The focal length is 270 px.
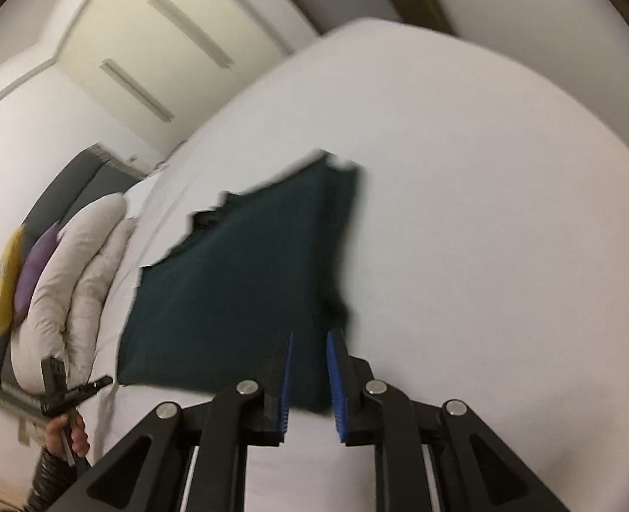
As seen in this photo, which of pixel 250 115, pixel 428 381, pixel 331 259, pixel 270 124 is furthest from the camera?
pixel 250 115

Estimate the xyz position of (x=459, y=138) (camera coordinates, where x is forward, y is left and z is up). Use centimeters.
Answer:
(20.2, -13.2, 10.8)

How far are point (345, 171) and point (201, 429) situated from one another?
0.244m

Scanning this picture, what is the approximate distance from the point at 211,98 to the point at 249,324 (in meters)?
2.404

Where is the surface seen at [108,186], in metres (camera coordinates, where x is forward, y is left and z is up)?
(1.555, 1.559, 0.554)

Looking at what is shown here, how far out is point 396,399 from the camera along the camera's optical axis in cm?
6.9

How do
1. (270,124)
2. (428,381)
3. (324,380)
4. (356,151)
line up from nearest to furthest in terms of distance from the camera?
(428,381), (324,380), (356,151), (270,124)

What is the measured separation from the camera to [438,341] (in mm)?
137

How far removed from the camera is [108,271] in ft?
2.575

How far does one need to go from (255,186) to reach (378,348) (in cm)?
31.9

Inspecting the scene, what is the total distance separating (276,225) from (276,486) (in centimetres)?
22.9

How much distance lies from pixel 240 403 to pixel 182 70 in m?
2.554

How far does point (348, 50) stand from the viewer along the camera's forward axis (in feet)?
1.865

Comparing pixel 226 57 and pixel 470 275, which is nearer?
pixel 470 275

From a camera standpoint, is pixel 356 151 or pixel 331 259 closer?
pixel 331 259

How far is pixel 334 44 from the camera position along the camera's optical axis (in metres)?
0.726

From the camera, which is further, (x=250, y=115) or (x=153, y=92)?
(x=153, y=92)

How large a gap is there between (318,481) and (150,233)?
80.1 centimetres

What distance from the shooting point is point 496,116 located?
183 millimetres

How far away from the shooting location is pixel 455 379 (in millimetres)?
119

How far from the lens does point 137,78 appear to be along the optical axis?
163.9 cm

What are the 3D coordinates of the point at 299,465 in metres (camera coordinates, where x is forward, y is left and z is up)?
(0.137, 0.009, -0.136)

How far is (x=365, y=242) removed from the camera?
208 millimetres
